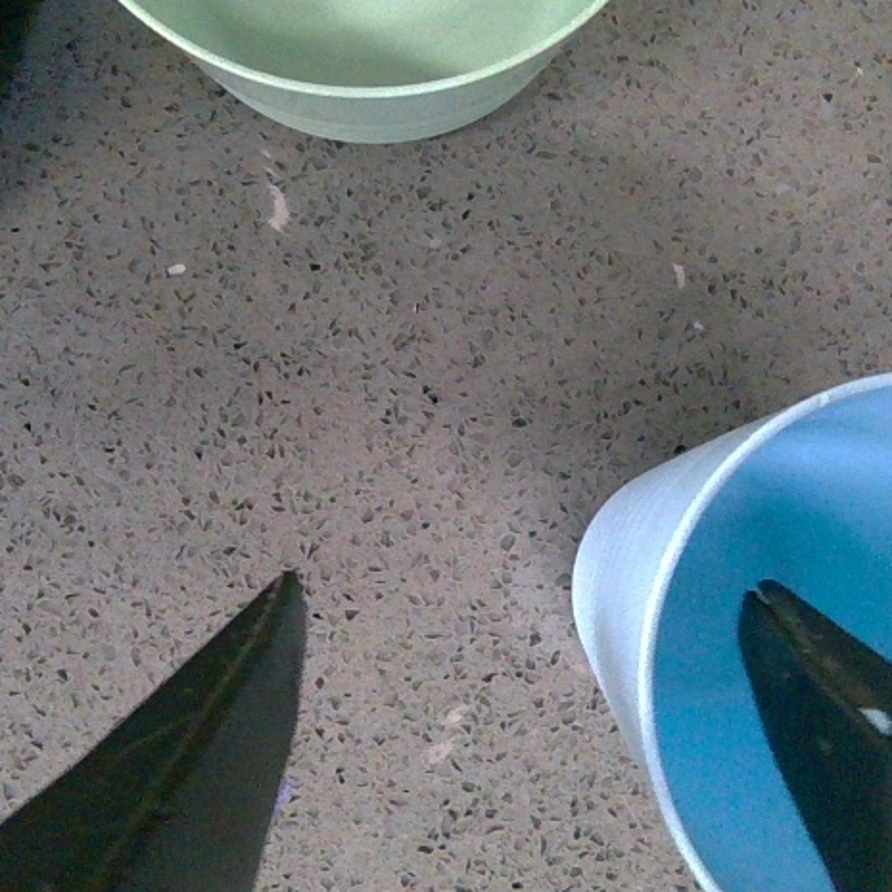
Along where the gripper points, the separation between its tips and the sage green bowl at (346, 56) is 12.2cm.
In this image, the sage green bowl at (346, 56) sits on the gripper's left.
